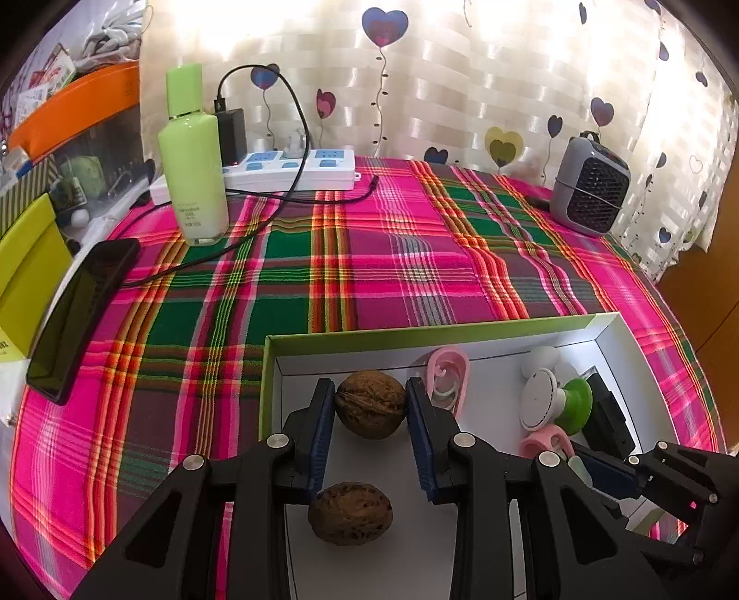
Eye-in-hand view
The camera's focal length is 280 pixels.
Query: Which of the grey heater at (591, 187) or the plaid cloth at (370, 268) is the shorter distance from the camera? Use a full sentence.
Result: Checking the grey heater at (591, 187) against the plaid cloth at (370, 268), the one with less depth is the plaid cloth.
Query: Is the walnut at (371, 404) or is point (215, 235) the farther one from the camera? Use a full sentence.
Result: Of the walnut at (371, 404) and point (215, 235), the more remote from the camera is point (215, 235).
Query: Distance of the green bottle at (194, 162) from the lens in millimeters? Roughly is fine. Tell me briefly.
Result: The green bottle at (194, 162) sits 156mm from the camera.
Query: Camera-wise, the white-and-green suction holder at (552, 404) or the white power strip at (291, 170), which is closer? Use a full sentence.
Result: Between the white-and-green suction holder at (552, 404) and the white power strip at (291, 170), the one more in the foreground is the white-and-green suction holder.
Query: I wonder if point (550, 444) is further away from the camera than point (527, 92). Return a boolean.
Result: False
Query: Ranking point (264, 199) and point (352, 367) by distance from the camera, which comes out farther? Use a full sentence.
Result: Between point (352, 367) and point (264, 199), the one that lies farther from the camera is point (264, 199).
